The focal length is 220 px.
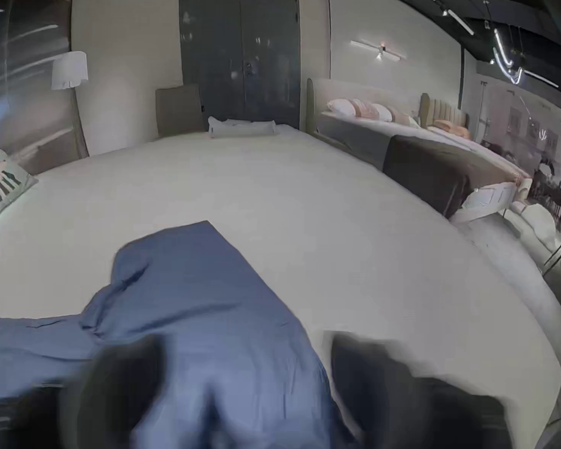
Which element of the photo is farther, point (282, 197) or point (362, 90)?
point (362, 90)

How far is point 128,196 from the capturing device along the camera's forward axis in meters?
0.411

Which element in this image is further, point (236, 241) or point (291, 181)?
point (291, 181)

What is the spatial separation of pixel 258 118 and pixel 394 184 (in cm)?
245.8

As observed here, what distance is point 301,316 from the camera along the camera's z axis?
0.671 ft

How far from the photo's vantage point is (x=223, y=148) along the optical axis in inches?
28.47

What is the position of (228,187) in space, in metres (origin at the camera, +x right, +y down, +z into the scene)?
(-0.109, -0.079, 0.446)

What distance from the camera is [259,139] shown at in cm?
84.2

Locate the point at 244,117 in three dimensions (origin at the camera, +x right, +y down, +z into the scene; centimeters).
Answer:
(-41.6, -136.4, 250.4)

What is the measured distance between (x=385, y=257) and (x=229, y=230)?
23.4cm

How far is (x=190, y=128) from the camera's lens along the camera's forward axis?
1535 millimetres

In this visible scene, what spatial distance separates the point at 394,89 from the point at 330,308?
389.7 centimetres

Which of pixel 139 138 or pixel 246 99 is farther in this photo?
pixel 246 99

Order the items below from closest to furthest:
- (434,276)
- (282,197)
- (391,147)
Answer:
(434,276)
(282,197)
(391,147)

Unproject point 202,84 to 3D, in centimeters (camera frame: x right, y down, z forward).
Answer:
(-84.9, -166.6, 210.0)

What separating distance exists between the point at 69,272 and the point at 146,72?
2.630 meters

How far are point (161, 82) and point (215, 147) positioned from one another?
2060 mm

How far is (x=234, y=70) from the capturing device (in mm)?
2134

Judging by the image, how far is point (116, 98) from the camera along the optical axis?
1.724 meters

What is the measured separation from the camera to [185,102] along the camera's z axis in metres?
1.455

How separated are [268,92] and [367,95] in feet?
4.529

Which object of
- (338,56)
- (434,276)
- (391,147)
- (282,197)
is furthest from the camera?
(338,56)

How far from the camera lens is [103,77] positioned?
1.519 meters
